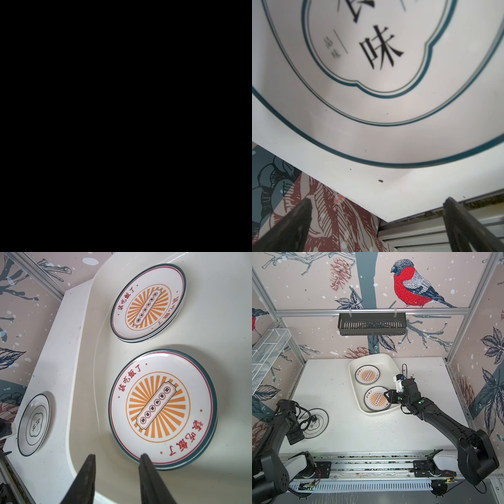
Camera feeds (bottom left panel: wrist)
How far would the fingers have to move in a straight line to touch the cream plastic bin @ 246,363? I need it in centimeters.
22.5 cm
